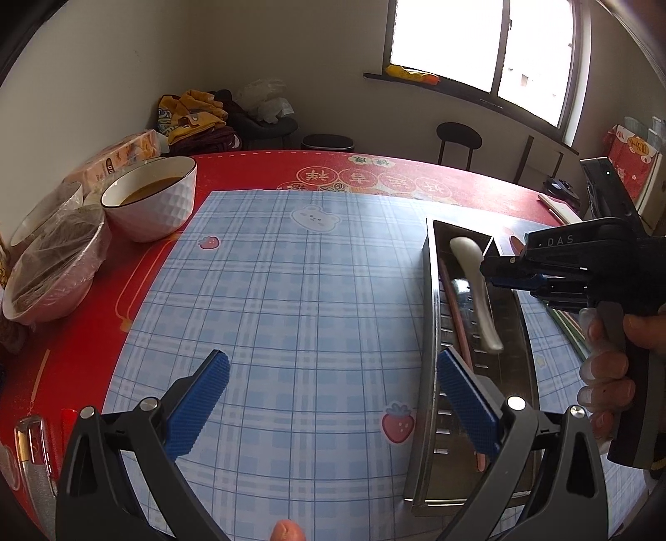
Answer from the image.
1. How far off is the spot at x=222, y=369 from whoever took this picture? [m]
Roughly 0.100 m
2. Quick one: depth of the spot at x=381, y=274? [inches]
Roughly 10.3 in
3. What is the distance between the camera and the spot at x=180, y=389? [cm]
Roughly 7.3 cm
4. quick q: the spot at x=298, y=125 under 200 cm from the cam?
Yes
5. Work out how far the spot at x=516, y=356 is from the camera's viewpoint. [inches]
Roughly 6.6 in
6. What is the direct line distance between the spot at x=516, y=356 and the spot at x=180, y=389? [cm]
Roughly 23.2 cm
